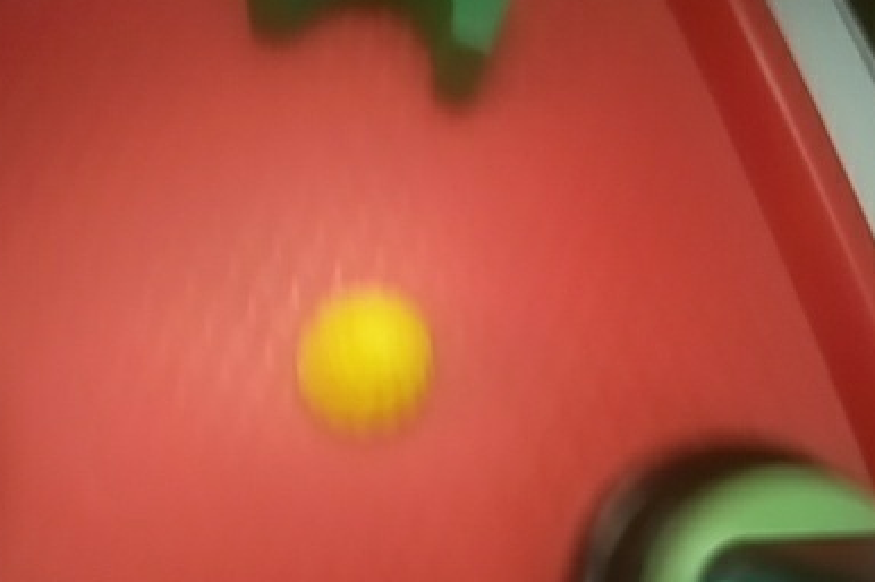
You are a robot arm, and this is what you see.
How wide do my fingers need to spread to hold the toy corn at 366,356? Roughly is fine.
~3 centimetres.
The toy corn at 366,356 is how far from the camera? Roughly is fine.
~16 centimetres.
